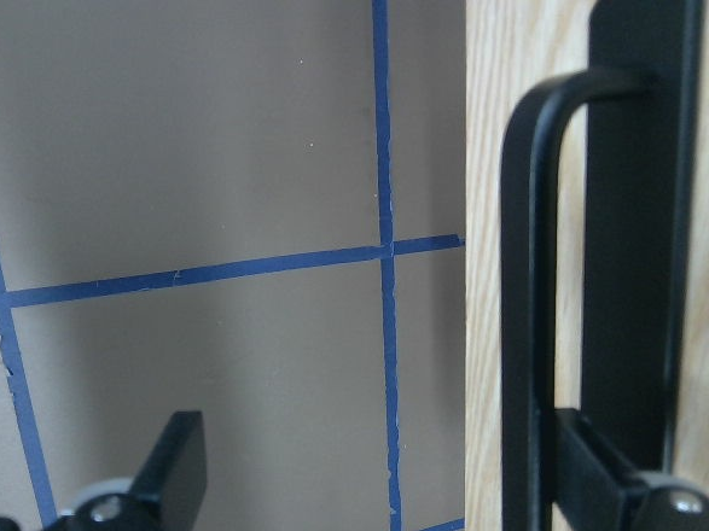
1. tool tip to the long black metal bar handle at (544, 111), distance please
92 millimeters
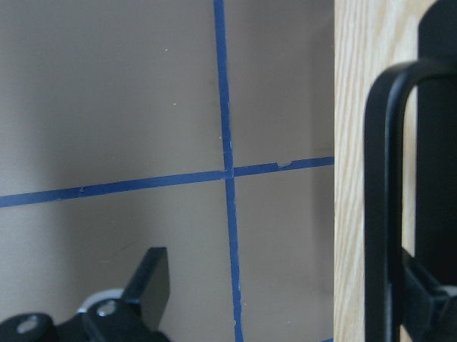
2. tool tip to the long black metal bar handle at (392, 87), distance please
87 millimeters
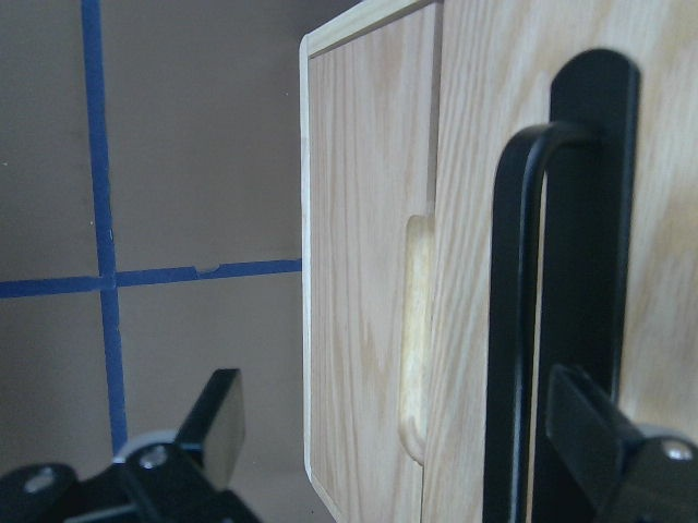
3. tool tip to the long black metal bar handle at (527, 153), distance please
79 millimeters
